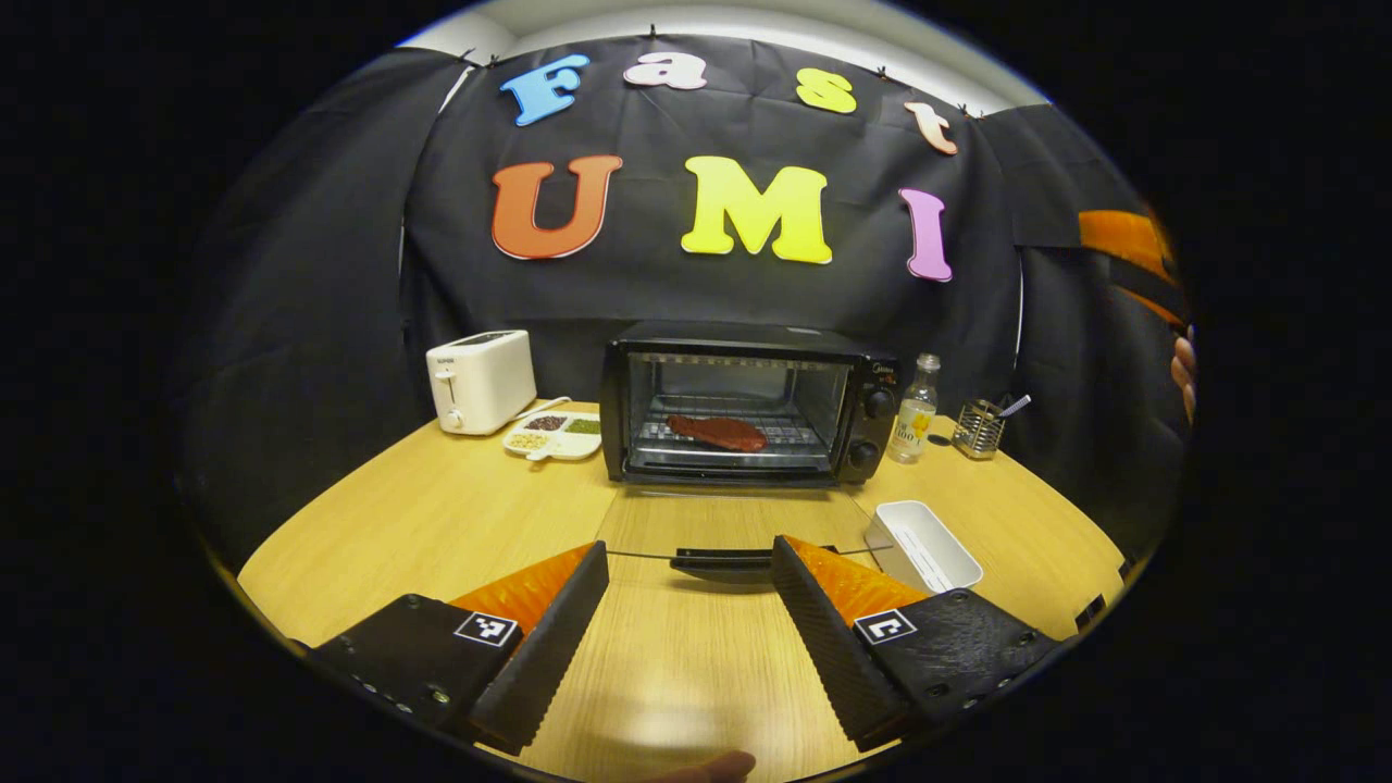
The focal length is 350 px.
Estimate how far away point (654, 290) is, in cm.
69.5
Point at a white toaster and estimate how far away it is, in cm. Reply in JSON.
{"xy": [480, 381], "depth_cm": 45.2}
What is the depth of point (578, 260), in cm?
65.6
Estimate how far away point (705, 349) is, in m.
0.347
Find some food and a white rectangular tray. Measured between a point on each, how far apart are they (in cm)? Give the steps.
Food: pixel (717, 432), depth ≈ 42.4 cm
White rectangular tray: pixel (922, 544), depth ≈ 28.2 cm
Gap in the image plane ≈ 25.4 cm
Depth gap = 42.4 − 28.2 = 14.2 cm
Straight-line distance = √(gap in the image plane² + depth gap²) = √(25.4² + 14.2²) = 29.1 cm
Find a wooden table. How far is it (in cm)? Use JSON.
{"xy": [435, 522], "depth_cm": 28.3}
